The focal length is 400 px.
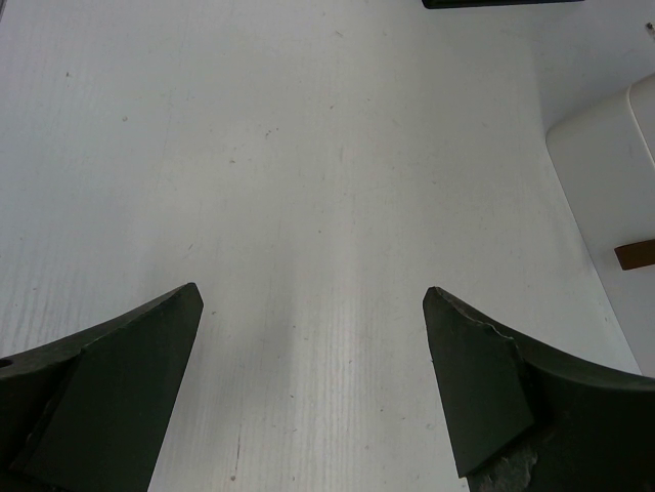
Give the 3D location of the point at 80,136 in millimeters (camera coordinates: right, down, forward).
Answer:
(-139, -65, 223)

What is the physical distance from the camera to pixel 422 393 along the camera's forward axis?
0.273m

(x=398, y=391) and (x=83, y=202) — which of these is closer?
(x=83, y=202)

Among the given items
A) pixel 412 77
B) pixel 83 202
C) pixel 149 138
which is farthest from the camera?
pixel 412 77

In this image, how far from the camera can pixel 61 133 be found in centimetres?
21.9

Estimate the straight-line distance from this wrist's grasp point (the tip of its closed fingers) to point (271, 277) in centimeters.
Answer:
10.3

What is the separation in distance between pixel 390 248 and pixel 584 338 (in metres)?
0.206

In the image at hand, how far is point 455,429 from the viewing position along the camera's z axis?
0.115 m

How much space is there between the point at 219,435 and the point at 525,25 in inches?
18.57

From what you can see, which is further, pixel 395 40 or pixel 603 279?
pixel 603 279

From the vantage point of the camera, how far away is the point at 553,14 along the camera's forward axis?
43.8cm

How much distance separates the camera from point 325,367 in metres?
0.250

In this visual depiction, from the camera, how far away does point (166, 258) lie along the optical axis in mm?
227

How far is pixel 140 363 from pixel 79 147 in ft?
0.562

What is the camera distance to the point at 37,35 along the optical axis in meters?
0.225

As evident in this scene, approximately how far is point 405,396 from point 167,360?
0.189 meters

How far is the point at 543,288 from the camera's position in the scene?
13.45 inches

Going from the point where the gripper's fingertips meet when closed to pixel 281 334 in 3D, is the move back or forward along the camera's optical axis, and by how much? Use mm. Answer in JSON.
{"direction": "forward", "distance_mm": 94}

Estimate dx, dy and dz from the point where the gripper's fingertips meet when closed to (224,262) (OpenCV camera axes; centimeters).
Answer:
(-5.5, -1.0, 9.0)

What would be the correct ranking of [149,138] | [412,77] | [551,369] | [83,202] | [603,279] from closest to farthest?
[551,369] → [83,202] → [149,138] → [412,77] → [603,279]

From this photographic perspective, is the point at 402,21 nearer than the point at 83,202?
No

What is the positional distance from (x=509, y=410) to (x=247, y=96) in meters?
0.249

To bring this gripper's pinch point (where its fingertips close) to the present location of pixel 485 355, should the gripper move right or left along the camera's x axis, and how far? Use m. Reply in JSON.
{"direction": "right", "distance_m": 0.044}

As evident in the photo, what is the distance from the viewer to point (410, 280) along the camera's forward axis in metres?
0.290

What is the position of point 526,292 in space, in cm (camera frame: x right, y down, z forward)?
(16.6, 3.4, 33.2)

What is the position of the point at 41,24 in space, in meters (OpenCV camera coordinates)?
(-0.164, -0.130, 0.227)

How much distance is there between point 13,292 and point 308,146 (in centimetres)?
19.0
